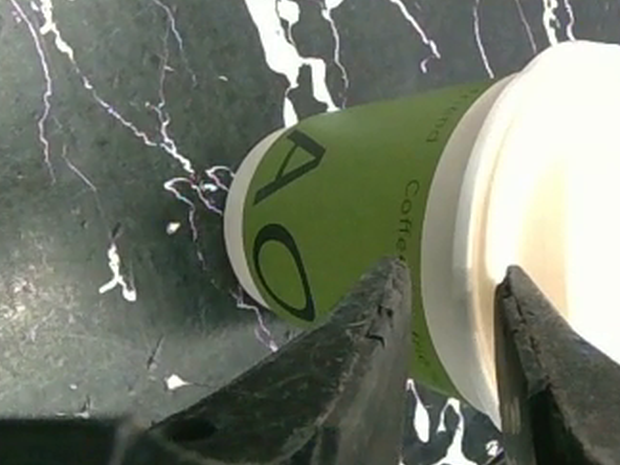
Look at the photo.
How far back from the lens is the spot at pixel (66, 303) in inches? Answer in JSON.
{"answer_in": 8.8}
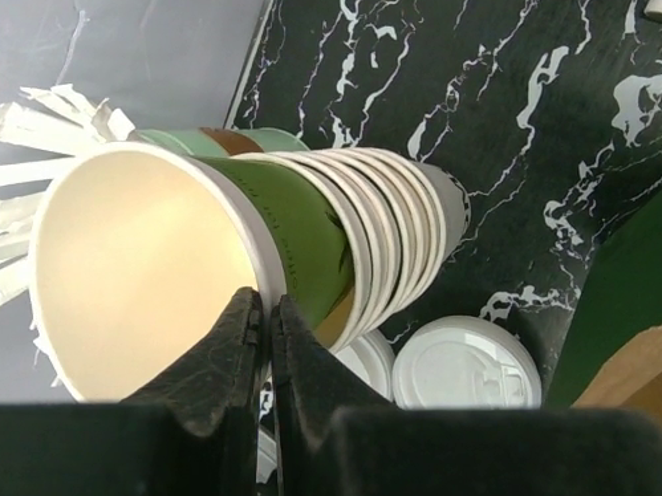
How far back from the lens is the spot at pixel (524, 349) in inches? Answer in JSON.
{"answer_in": 14.9}
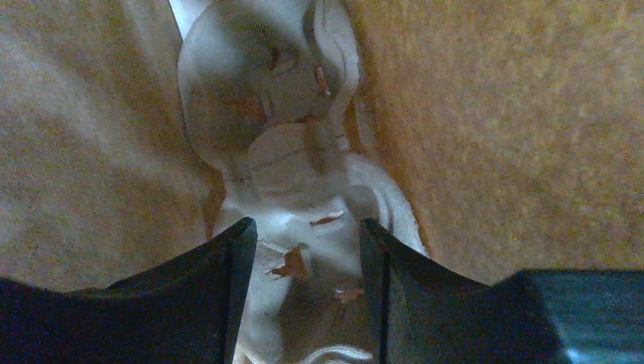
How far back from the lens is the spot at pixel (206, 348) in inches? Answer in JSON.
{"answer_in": 3.3}
